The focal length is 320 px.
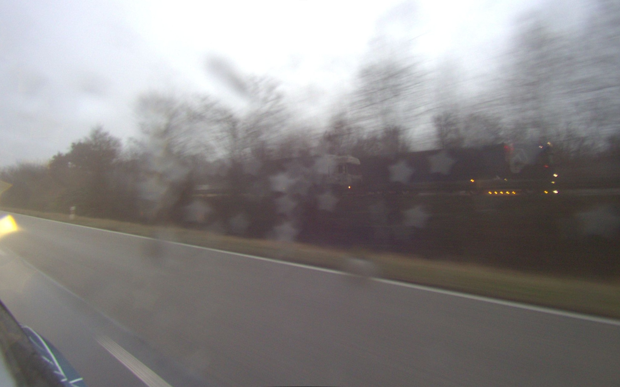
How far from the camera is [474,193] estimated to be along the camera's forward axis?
995 cm

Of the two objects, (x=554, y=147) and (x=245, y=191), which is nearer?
(x=554, y=147)

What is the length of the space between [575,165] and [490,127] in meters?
3.63

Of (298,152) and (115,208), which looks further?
(115,208)

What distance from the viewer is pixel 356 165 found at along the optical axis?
37.8 ft

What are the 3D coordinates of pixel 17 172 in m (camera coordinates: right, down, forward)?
(-54.76, -3.63, 61.27)

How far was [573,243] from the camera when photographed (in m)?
7.22

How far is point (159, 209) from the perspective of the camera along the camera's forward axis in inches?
792

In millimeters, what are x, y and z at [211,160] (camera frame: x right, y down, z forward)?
(-5654, -1878, 19494)

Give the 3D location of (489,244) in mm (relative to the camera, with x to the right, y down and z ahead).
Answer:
(4640, 1275, 8115)

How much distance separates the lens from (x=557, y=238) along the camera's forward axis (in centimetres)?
731

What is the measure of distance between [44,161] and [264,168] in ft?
209

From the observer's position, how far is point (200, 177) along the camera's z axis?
19.4 metres

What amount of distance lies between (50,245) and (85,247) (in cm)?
164

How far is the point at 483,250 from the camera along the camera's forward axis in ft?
27.3

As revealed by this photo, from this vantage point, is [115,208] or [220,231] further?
[115,208]

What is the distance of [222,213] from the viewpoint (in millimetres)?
15035

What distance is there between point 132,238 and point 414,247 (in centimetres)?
985

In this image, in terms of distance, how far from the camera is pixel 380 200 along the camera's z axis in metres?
11.6

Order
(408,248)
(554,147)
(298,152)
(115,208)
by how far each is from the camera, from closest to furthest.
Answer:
(554,147) → (408,248) → (298,152) → (115,208)

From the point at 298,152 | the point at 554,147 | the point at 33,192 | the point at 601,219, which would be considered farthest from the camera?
the point at 33,192

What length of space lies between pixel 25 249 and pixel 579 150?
16315mm

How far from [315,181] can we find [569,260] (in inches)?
355
